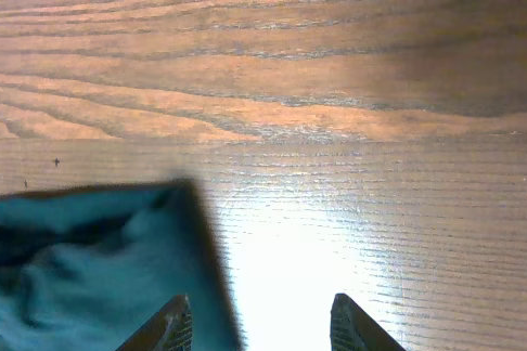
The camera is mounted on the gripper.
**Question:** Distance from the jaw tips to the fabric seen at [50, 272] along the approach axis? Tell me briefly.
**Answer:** It's 0.14 m.

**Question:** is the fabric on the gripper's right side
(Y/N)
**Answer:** N

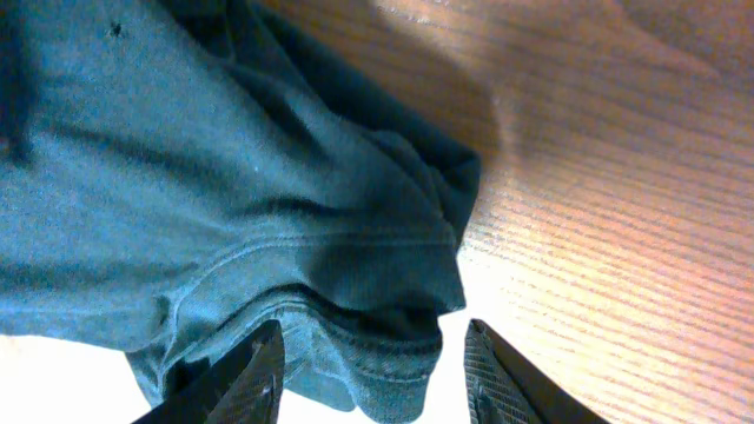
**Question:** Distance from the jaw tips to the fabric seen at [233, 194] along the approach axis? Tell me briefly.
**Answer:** It's 0.04 m.

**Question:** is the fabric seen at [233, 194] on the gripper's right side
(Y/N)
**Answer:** N

